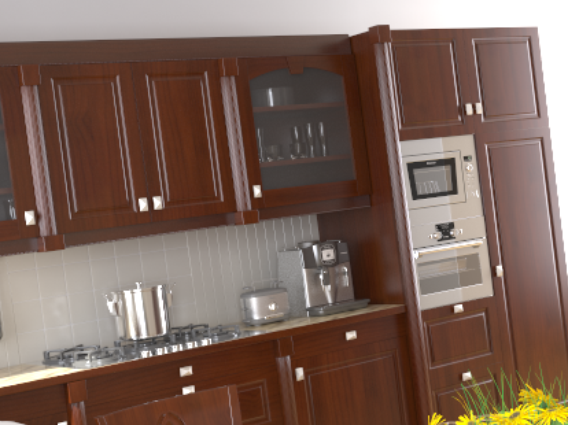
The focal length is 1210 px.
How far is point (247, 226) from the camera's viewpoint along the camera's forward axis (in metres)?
5.59

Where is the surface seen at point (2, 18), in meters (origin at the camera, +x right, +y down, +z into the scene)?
(-1.13, -0.78, 5.03)

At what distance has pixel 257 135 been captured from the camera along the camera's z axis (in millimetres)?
5106

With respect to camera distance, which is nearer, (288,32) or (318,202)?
(318,202)

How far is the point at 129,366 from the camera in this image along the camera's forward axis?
14.9ft

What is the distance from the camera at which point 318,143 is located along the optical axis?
5.27m

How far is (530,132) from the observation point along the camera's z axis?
5.81 m

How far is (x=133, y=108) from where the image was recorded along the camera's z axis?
4.80 meters

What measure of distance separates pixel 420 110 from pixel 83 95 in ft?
5.13

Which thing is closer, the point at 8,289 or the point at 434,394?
the point at 8,289

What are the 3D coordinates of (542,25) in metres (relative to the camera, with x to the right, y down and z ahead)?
(1.45, -1.05, 6.72)

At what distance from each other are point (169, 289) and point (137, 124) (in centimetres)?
88

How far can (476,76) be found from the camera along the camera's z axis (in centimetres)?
564

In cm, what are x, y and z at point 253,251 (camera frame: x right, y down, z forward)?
(-14, 18, 559)

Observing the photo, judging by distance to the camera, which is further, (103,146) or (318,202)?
(318,202)

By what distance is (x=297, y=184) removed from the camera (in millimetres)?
5197

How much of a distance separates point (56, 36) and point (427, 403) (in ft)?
7.28

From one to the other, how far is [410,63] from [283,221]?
950 mm

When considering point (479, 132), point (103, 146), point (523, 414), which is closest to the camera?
point (523, 414)

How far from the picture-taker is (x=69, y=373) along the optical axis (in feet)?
14.5

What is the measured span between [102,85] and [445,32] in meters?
1.69

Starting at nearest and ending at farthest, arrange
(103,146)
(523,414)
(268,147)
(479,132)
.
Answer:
(523,414)
(103,146)
(268,147)
(479,132)

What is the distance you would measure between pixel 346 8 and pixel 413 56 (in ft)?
2.21
